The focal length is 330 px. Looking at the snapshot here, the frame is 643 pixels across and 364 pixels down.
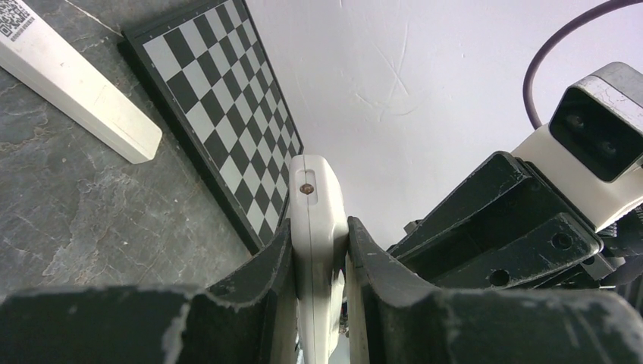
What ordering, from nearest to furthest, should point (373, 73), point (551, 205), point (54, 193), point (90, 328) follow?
1. point (90, 328)
2. point (551, 205)
3. point (54, 193)
4. point (373, 73)

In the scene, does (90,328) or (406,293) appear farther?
(406,293)

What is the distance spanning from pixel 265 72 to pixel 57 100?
0.379m

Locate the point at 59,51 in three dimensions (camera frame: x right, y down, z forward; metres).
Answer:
(-0.176, -0.087, 0.214)

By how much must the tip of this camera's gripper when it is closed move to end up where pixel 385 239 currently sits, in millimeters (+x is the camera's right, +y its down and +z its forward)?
(156, 128, 708)

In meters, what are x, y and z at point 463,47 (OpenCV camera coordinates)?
(0.257, -0.255, 0.611)

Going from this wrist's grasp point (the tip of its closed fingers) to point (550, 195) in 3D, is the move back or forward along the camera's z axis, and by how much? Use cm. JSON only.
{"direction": "forward", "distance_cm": 1.9}

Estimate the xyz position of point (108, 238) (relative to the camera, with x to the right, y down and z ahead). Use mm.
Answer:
(-166, 42, 246)

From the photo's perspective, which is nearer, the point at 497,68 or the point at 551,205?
the point at 551,205

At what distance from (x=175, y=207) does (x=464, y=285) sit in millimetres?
270

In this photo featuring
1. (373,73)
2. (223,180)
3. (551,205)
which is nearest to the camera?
(551,205)

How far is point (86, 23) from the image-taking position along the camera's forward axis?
0.262m

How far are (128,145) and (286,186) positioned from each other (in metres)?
0.318

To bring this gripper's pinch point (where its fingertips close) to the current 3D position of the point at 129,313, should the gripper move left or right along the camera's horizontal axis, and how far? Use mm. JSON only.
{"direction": "left", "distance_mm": 18}

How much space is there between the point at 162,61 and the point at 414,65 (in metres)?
0.477

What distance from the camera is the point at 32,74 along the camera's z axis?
0.202m

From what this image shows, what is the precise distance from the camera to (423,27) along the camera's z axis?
605 mm

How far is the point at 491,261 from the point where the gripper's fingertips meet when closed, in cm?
9.0

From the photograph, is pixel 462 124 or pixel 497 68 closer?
pixel 497 68

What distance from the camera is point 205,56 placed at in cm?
38.4

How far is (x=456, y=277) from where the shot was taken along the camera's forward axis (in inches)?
6.69

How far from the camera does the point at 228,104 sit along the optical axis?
0.418m

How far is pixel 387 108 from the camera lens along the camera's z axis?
2.254 ft

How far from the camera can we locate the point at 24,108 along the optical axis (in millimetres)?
207

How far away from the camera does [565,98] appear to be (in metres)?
0.160

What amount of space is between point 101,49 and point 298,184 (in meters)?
0.259

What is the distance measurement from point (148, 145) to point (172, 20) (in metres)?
0.152
